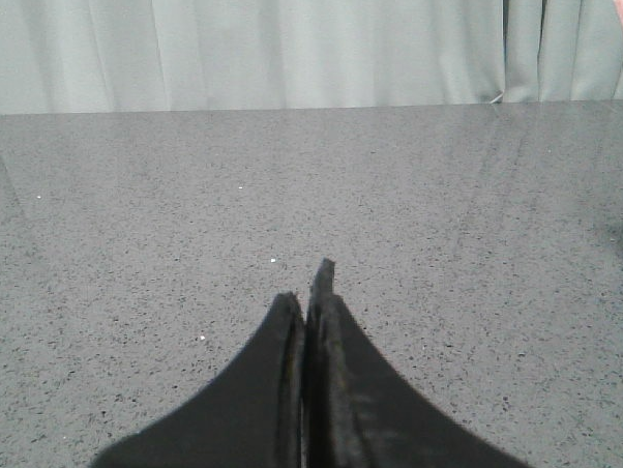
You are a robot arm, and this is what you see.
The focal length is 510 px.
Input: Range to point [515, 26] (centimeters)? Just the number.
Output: 73.6
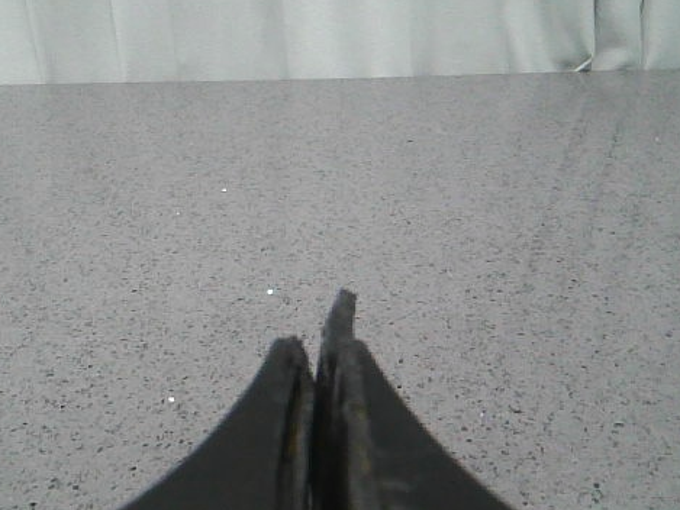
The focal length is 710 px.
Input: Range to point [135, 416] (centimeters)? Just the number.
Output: 35.4
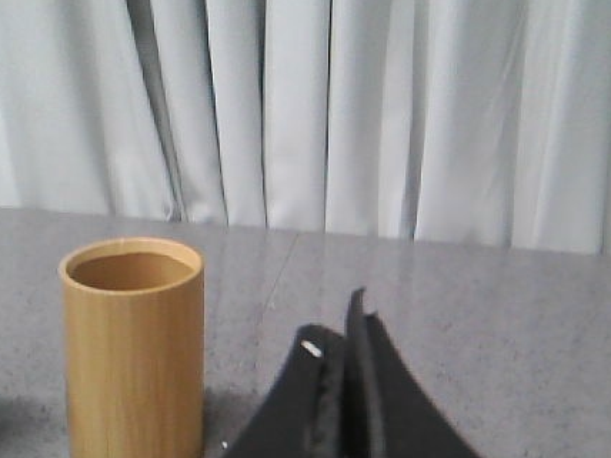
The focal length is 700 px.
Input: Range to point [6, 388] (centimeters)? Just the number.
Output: 52.9
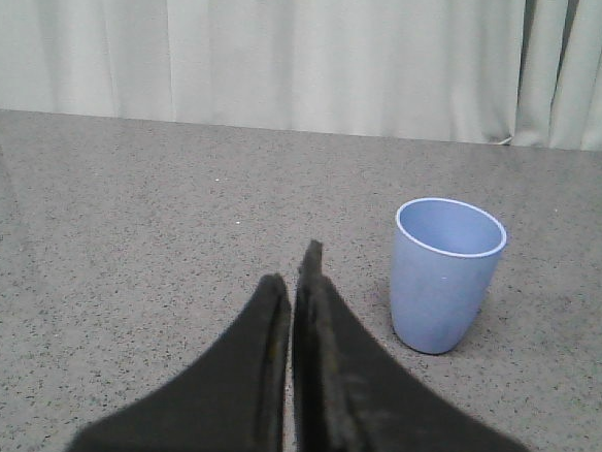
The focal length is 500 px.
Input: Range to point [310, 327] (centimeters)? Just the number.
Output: 10.0
